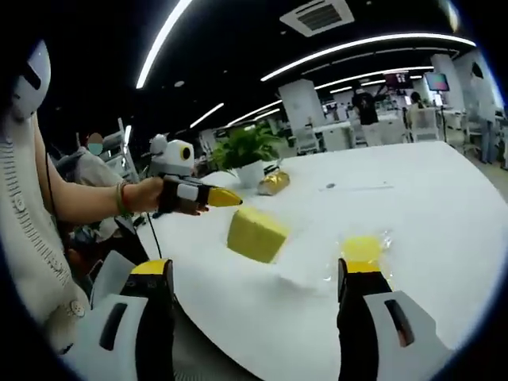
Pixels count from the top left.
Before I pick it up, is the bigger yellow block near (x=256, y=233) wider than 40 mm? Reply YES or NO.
YES
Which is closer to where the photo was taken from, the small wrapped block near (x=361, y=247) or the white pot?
small wrapped block
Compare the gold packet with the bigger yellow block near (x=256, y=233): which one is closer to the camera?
bigger yellow block
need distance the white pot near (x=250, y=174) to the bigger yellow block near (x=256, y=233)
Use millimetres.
659
